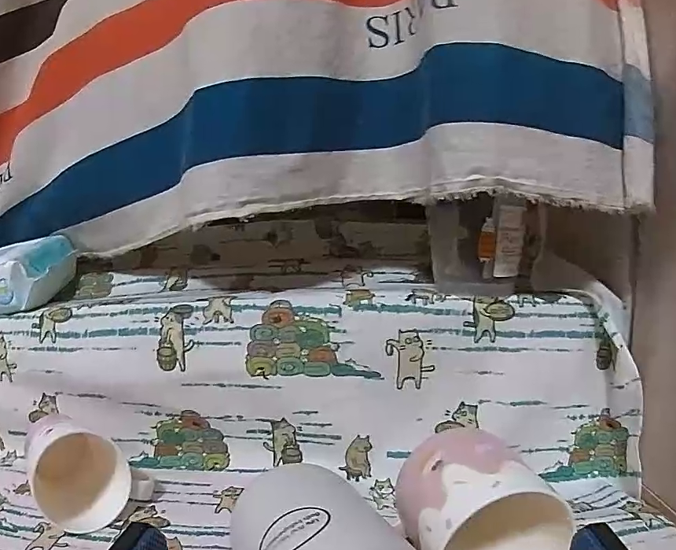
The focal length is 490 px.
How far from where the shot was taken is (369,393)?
1.286 feet

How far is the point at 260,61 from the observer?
358 millimetres

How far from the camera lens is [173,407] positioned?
1.291ft

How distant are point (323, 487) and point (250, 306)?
206mm

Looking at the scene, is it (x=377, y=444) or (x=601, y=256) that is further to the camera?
(x=601, y=256)

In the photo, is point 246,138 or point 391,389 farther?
point 391,389

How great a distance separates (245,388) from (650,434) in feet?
1.15

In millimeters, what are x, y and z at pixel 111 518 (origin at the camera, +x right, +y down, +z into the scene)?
(-172, 169, 295)

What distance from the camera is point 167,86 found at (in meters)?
0.41

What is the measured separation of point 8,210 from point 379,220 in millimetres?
446

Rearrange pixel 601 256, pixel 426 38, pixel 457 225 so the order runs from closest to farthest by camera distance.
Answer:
pixel 426 38 → pixel 457 225 → pixel 601 256

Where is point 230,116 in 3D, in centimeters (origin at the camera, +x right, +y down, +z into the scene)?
(-8.3, -12.5, 35.7)

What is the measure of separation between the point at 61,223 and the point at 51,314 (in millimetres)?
124

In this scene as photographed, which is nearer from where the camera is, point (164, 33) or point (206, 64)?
point (206, 64)

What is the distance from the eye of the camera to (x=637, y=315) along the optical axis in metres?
0.38

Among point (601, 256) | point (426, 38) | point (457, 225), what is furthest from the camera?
point (601, 256)

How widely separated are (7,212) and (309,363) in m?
0.42

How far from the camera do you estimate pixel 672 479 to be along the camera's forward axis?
0.29 meters

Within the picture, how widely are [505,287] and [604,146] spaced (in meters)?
0.15

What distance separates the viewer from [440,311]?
389 millimetres

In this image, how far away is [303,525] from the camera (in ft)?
0.59

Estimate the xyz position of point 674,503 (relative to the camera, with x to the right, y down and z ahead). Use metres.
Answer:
(0.267, 0.165, 0.281)

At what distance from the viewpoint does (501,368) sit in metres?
0.39
